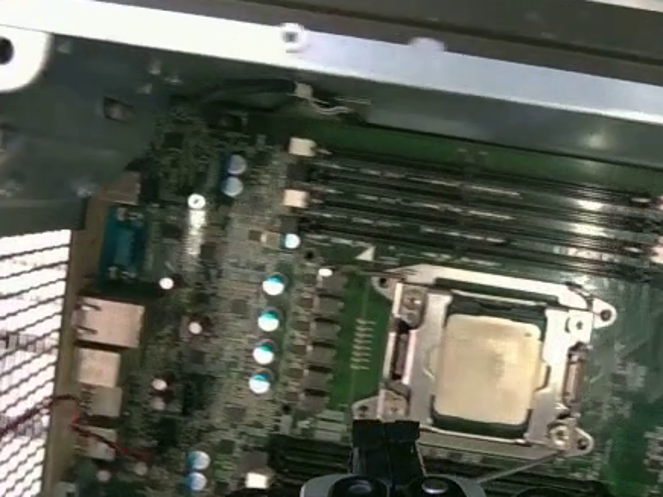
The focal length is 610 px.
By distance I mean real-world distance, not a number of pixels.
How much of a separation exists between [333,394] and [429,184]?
97 millimetres

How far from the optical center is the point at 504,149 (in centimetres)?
24.6

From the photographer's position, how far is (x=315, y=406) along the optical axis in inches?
10.03

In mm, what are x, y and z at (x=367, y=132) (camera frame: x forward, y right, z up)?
(247, 15, 48)

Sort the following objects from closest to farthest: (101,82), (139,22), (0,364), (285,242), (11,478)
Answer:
(139,22), (101,82), (0,364), (11,478), (285,242)

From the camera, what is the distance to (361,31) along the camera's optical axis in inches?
3.92

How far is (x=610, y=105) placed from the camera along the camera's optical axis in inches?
3.94

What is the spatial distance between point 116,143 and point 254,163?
7.8 cm

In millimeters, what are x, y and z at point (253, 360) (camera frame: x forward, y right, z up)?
(259, -33, -47)

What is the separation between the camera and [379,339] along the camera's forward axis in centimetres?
25.6

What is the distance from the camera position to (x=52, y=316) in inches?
8.47

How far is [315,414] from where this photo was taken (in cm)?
26.1

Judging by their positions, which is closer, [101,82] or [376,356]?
[101,82]

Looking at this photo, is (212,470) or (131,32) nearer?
(131,32)

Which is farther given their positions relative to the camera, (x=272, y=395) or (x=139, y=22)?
(x=272, y=395)

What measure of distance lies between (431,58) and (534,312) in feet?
0.566

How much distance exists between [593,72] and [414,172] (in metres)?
0.149

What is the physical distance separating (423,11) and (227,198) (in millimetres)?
167

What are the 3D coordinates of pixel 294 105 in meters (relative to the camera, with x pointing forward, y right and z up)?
(0.232, -0.014, 0.056)

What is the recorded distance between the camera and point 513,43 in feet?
0.325

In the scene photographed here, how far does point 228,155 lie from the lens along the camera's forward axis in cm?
25.0

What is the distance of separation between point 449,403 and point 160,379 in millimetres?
119

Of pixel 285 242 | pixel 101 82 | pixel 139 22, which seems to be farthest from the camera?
pixel 285 242
